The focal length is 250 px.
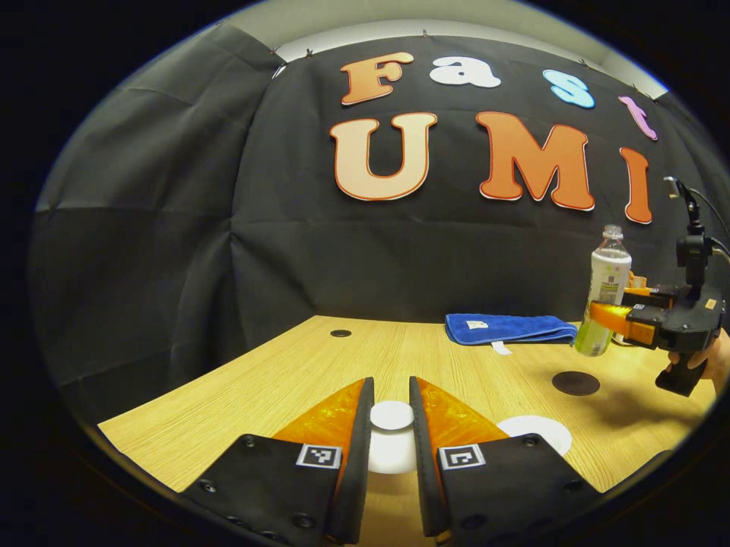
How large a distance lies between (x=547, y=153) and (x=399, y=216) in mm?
448

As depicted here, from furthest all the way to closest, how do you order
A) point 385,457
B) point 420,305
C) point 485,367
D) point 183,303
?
point 420,305 > point 183,303 > point 485,367 > point 385,457

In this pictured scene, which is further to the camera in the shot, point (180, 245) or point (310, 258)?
point (310, 258)

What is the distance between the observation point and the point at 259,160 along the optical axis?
0.62 m

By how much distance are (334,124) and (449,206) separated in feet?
1.46

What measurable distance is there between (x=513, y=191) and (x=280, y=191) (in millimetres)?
627

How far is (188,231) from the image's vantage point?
47.7cm

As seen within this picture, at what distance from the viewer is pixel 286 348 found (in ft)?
1.53

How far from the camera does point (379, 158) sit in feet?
1.92

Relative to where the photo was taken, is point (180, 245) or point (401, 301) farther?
point (401, 301)

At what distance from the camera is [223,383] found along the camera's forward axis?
11.37 inches

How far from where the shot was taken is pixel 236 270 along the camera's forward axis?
25.81 inches

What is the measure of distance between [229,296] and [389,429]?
676 millimetres

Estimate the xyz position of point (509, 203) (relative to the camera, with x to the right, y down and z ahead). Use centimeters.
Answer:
(34.6, -19.5, 49.2)

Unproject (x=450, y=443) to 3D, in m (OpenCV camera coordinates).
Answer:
(0.033, 0.078, 0.071)

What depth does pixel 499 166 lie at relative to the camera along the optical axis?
47.7 cm

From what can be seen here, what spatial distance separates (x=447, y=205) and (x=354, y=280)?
333mm

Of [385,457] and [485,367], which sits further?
[485,367]

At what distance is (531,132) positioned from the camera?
416 mm

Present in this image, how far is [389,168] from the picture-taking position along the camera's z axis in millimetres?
583

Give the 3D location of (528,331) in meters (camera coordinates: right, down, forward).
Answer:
(0.376, 0.153, 0.455)

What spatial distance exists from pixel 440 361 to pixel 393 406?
14.12 inches

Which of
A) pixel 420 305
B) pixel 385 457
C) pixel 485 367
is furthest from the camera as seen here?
pixel 420 305
